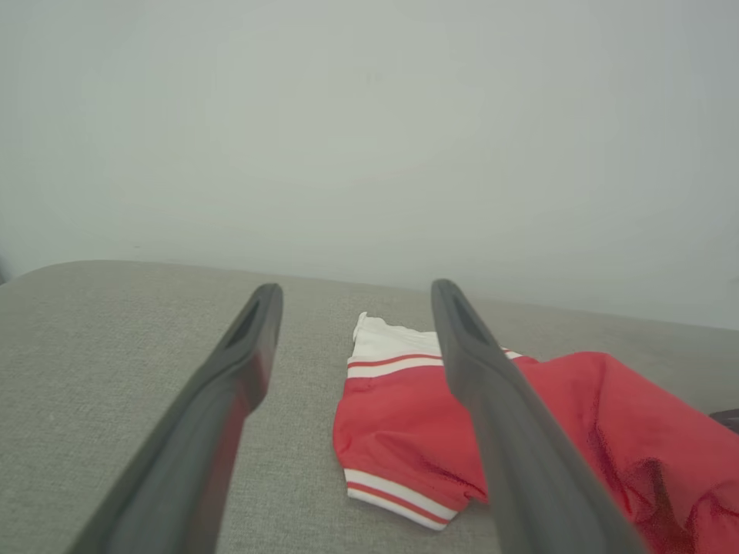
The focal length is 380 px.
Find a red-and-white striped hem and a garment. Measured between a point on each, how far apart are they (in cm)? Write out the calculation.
Red-and-white striped hem: at (372, 489), depth ≈ 21.7 cm
Garment: at (703, 491), depth ≈ 16.8 cm
Gap across the image ≈ 15.8 cm
Depth gap = 21.7 - 16.8 = 4.9 cm
Total distance = √(gap across the image² + depth gap²) = √(15.8² + 4.9²) = 16.5 cm
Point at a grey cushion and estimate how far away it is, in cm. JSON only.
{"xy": [33, 383], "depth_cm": 27.4}
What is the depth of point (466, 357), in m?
0.077
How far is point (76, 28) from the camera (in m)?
0.514
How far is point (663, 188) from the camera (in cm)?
62.4
